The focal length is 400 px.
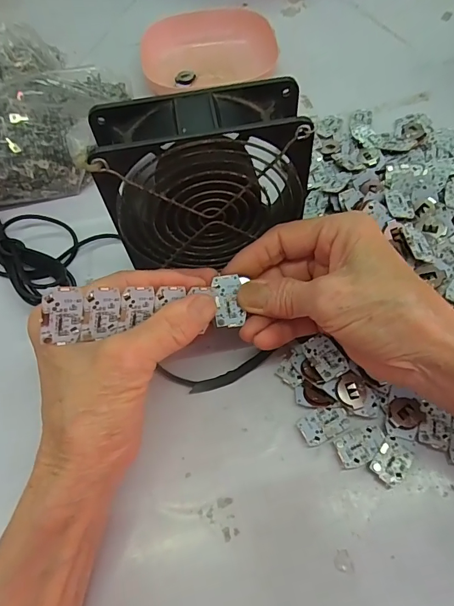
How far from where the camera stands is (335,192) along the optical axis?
11.99 inches

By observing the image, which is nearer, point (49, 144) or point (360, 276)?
point (360, 276)

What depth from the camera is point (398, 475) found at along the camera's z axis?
0.730 ft

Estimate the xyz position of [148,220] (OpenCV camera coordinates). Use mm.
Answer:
(-47, -49, 243)

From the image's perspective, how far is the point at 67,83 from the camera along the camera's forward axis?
14.36 inches

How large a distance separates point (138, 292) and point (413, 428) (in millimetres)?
172

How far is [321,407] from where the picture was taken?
9.53 inches

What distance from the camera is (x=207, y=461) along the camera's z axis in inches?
9.33

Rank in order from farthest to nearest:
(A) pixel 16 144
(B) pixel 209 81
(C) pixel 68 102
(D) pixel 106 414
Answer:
(B) pixel 209 81
(C) pixel 68 102
(A) pixel 16 144
(D) pixel 106 414

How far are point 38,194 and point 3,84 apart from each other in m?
0.098

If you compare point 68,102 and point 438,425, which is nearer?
point 438,425

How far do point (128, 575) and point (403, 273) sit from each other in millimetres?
205

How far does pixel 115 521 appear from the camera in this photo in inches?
8.68

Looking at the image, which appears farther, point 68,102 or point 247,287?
point 68,102

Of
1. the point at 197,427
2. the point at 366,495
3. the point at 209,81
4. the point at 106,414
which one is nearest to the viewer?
the point at 106,414

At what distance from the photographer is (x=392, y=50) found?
435 millimetres

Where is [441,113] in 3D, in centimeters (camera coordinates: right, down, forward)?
(20.0, -17.7, 37.6)

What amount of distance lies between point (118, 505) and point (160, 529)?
0.088ft

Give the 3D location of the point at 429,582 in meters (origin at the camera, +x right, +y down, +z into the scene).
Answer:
(0.101, 0.139, 0.201)

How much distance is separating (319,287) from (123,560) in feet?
0.570

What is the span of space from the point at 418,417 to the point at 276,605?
0.408 ft

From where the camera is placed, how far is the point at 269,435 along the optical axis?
241 mm

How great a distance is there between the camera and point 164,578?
20.9 centimetres
